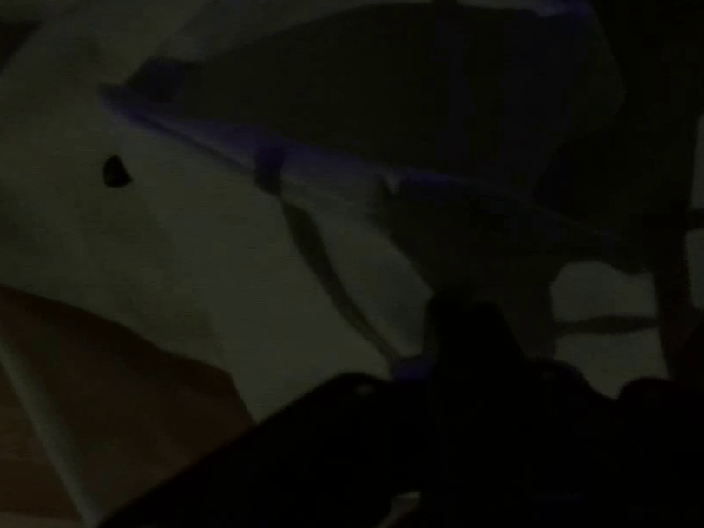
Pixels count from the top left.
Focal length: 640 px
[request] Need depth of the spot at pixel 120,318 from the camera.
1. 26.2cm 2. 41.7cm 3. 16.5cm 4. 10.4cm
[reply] 1.
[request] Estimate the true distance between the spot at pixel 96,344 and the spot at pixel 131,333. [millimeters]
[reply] 14mm.
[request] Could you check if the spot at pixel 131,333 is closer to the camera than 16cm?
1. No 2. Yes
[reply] 1.
